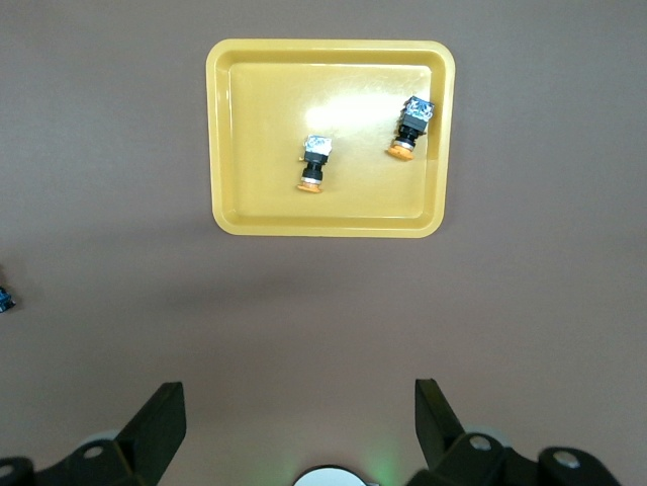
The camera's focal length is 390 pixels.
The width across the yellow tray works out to 13 inches.
